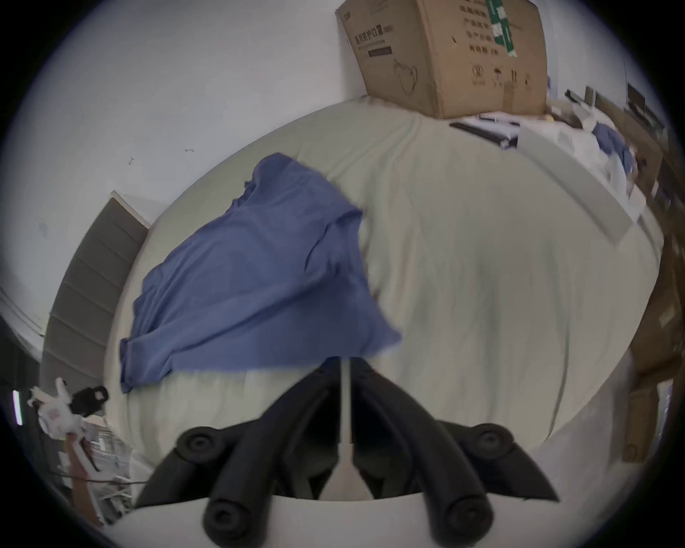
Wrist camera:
Is the point at 511,297 more distant from the camera than 400 mm? (Y/N)
Answer:
N.
Is the point at 385,232 more distant from the camera than 190 mm? (Y/N)
Answer:
Y.
Is the point at 358,337 more distant from the camera than 300 mm? (Y/N)
Answer:
N.
Is the point at 455,193 more distant from the camera than 460 mm? (Y/N)
Answer:
N.
Is the point at 294,162 more distant from the camera than 600 mm? (Y/N)
Answer:
N.
Is the point at 243,108 more distant from the camera than 1400 mm? (Y/N)
Answer:
N.
depth of the point at 226,203
Give it in mm. A rough figure will do. Tell me briefly.
Answer:
About 458 mm.
What's the 3D distance the point at 294,162 to the point at 385,232? Give it in mm. A rough figure will do. Tell me briefly.
Answer:
Approximately 310 mm.
